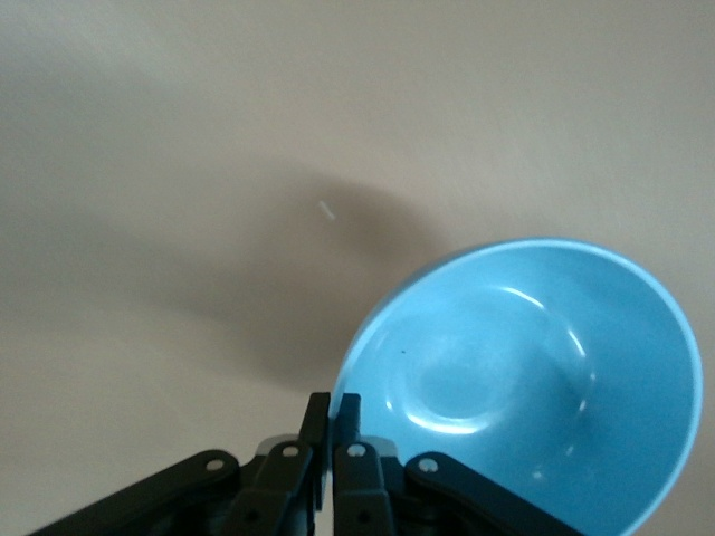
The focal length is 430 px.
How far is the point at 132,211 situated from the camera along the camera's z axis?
0.230m

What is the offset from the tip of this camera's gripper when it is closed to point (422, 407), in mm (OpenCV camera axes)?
(39, -1, 34)

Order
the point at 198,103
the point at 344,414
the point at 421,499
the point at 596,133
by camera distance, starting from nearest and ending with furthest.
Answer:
the point at 421,499 < the point at 344,414 < the point at 198,103 < the point at 596,133

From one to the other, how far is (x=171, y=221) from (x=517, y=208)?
0.195 meters

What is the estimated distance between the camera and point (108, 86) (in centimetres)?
21.2

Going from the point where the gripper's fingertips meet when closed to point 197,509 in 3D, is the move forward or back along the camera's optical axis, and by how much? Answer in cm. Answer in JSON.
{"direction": "back", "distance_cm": 6.2}

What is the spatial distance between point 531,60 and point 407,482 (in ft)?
0.722

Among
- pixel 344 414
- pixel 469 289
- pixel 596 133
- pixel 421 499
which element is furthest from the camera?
pixel 596 133

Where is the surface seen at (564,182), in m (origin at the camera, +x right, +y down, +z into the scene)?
(0.119, -0.053, 0.251)

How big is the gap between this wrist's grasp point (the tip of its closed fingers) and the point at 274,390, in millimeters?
115

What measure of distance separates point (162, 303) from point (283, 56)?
0.149 metres

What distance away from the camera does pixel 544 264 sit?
0.170 m

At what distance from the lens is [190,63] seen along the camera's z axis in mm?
213

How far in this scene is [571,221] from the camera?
258 mm

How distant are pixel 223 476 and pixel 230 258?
153 mm

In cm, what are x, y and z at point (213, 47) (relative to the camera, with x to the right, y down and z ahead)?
(-7.3, -11.1, 21.2)

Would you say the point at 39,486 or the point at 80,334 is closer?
the point at 80,334

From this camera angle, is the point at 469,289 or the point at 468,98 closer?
the point at 469,289

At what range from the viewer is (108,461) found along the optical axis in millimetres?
272

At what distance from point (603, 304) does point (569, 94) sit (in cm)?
13.1

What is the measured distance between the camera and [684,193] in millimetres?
261

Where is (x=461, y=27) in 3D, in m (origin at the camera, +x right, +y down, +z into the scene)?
(0.052, -0.126, 0.221)

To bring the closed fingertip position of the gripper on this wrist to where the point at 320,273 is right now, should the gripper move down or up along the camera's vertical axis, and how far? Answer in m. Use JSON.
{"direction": "up", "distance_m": 0.062}

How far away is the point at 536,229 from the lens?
25.7cm

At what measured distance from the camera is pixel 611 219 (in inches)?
10.25

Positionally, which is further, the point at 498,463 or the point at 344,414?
the point at 498,463

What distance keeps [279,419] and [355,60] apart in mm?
215
